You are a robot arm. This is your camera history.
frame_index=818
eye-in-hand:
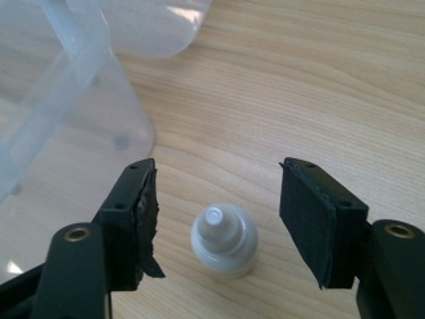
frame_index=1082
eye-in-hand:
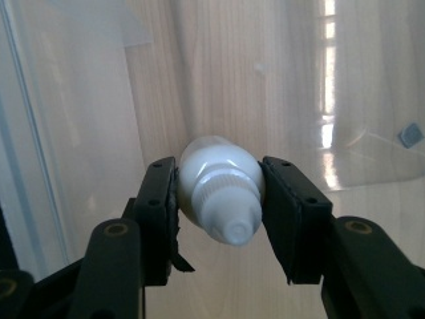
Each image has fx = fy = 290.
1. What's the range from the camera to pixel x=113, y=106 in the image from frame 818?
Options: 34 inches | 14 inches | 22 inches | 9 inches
9 inches
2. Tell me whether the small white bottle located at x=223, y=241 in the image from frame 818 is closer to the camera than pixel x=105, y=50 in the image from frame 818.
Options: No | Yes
Yes
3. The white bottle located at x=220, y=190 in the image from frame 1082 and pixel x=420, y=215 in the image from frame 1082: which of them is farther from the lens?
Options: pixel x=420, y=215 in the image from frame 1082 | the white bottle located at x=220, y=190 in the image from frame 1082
pixel x=420, y=215 in the image from frame 1082
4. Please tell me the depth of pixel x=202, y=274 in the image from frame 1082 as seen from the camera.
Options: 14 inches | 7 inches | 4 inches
7 inches
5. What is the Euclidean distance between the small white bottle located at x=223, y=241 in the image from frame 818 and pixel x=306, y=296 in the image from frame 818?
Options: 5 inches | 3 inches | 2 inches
3 inches
